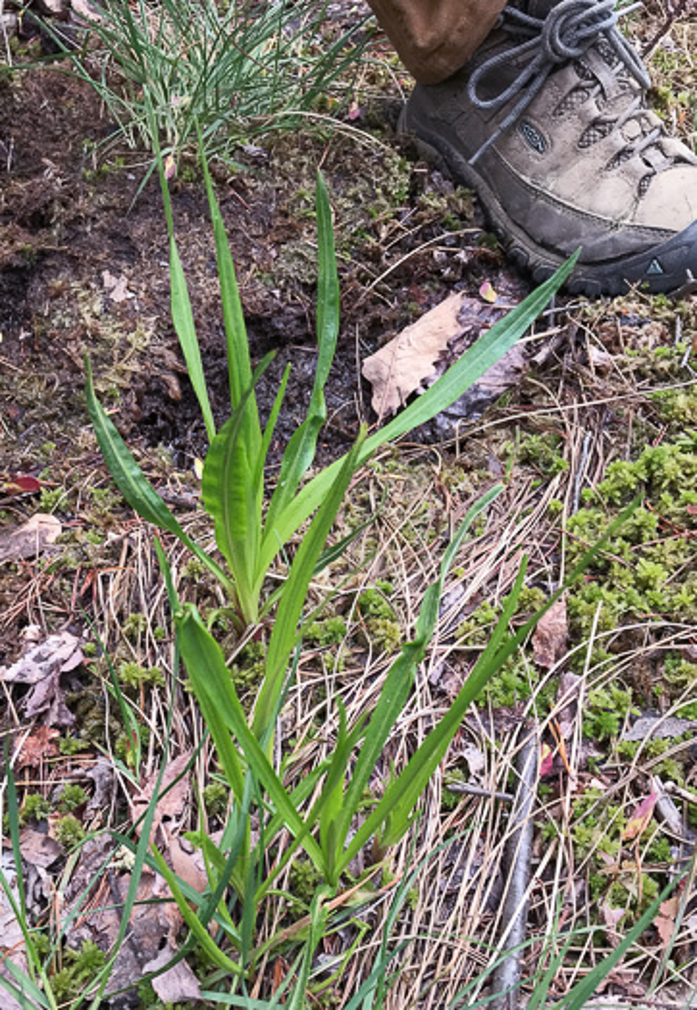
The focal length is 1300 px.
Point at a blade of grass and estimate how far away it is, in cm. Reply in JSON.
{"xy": [405, 674], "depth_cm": 76.3}
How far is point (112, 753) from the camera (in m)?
0.934
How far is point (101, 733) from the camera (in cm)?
94.4
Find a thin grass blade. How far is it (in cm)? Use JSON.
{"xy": [320, 378], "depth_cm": 90.9}
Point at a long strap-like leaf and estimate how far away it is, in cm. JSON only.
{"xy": [418, 408], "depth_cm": 92.9}
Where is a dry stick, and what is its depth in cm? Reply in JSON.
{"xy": [516, 878], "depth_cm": 87.3}
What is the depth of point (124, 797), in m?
0.909
